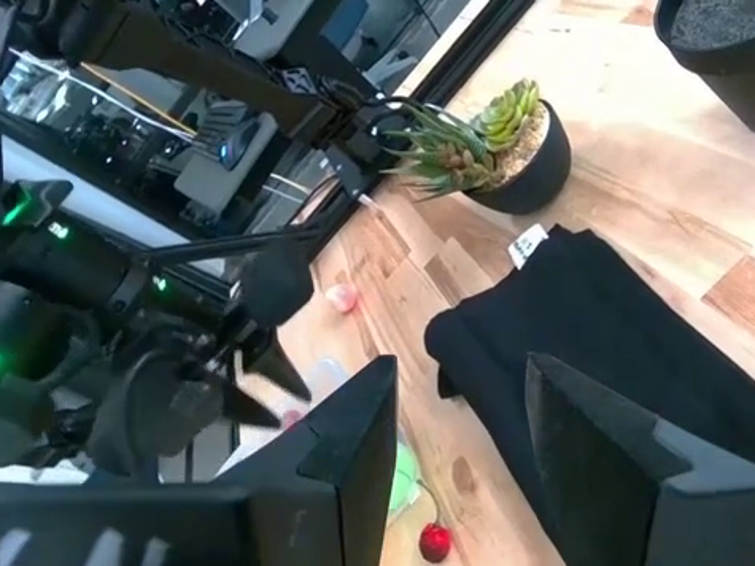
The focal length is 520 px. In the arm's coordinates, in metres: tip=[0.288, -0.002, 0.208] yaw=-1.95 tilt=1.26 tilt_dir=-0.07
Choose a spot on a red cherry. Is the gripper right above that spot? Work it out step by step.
Red cherry: pixel (436, 538)
Spot straight below the gripper: right of the picture
Error right in the picture ≈ -0.189 m
Error up in the picture ≈ 0.057 m
Picture right, in the arm's axes = (cos(yaw), sin(yaw)) = (cos(-1.95), sin(-1.95)) = (-0.370, -0.929)
Picture up, in the arm's axes = (-sin(yaw), cos(yaw)) = (0.929, -0.370)
Move = error right * picture right + error up * picture up = -0.189 * (-0.370, -0.929) + 0.057 * (0.929, -0.370) = (0.123, 0.154) m
New position = tip + move = (0.288, -0.002) + (0.123, 0.154) = (0.411, 0.152) m
Length of the move = sqrt(0.123^2 + 0.154^2) = 0.197 m
Lined up (within 0.02 m)? 0.197 >= 0.02, so no
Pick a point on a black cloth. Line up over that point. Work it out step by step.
Black cloth: pixel (571, 309)
Spot straight below the gripper: right of the picture
Error right in the picture ≈ -0.055 m
Error up in the picture ≈ 0.181 m
Picture right, in the arm's axes = (cos(yaw), sin(yaw)) = (cos(-1.95), sin(-1.95)) = (-0.370, -0.929)
Picture up, in the arm's axes = (-sin(yaw), cos(yaw)) = (0.929, -0.370)
Move = error right * picture right + error up * picture up = -0.055 * (-0.370, -0.929) + 0.181 * (0.929, -0.370) = (0.188, -0.016) m
New position = tip + move = (0.288, -0.002) + (0.188, -0.016) = (0.476, -0.018) m
Length of the move = sqrt(0.188^2 + (-0.016)^2) = 0.189 m
Lined up already (within 0.02 m)? 0.189 >= 0.02, so no
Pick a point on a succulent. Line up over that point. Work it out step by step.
Succulent: pixel (499, 121)
Spot straight below the gripper: right of the picture
Error right in the picture ≈ -0.043 m
Error up in the picture ≈ 0.334 m
Picture right, in the arm's axes = (cos(yaw), sin(yaw)) = (cos(-1.95), sin(-1.95)) = (-0.370, -0.929)
Picture up, in the arm's axes = (-sin(yaw), cos(yaw)) = (0.929, -0.370)
Move = error right * picture right + error up * picture up = -0.043 * (-0.370, -0.929) + 0.334 * (0.929, -0.370) = (0.326, -0.084) m
New position = tip + move = (0.288, -0.002) + (0.326, -0.084) = (0.614, -0.086) m
Length of the move = sqrt(0.326^2 + (-0.084)^2) = 0.337 m
Lined up already (within 0.02 m)? 0.337 >= 0.02, so no
